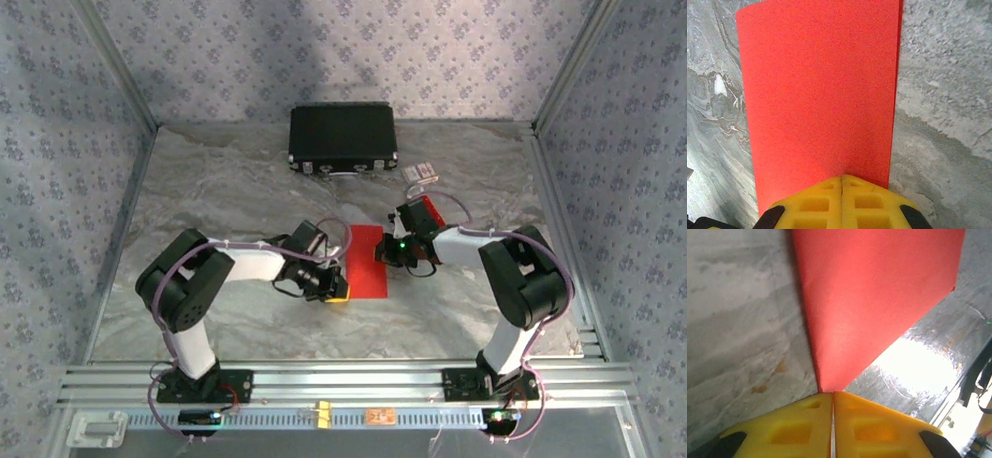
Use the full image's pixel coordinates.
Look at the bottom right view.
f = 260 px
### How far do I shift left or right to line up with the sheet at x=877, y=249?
Right: 1.5 cm.

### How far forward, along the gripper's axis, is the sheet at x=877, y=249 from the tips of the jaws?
1.6 cm.

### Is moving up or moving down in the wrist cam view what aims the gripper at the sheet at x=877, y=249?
Up.

